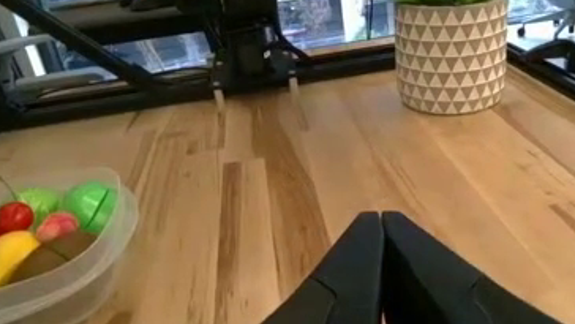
Input: How far is the point at (22, 234) from where the picture was taken?
(a) 0.059 meters
(b) 0.206 meters
(c) 0.110 meters
(d) 0.385 meters
Output: d
Input: Check whether the point at (2, 252) lies at a greater depth than the point at (572, 65).
(a) Yes
(b) No
Output: b
Input: Please tell me the depth of the point at (321, 176) as seen from the camera.
(a) 0.312 meters
(b) 0.508 meters
Output: b
